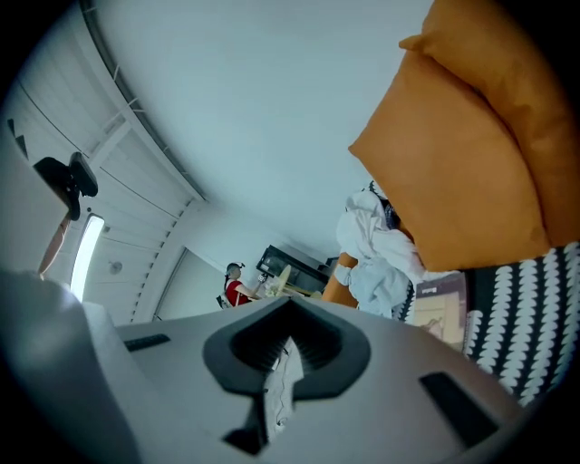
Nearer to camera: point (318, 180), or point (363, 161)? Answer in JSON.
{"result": "point (363, 161)"}
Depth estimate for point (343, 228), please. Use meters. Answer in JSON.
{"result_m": 0.631}
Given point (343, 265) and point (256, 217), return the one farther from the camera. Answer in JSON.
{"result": "point (256, 217)"}
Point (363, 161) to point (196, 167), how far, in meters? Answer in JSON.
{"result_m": 1.785}
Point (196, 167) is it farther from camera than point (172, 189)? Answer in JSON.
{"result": false}
